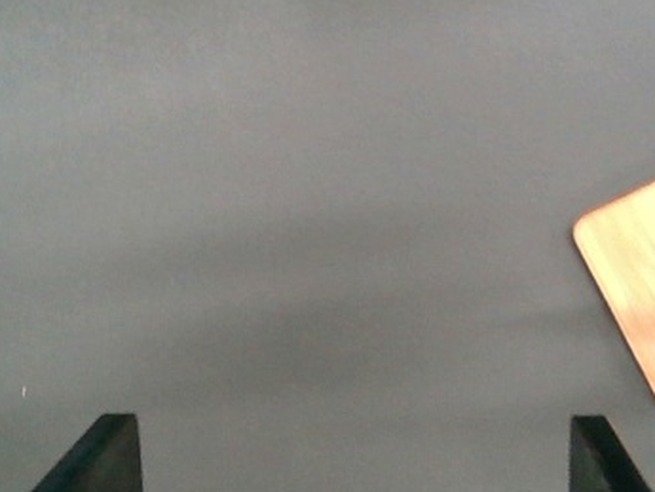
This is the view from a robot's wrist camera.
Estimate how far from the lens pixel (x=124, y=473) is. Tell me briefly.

Looks like 15.3 cm.

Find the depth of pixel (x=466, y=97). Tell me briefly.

About 48.3 cm.

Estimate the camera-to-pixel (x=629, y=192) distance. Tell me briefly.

The depth is 48.2 cm.

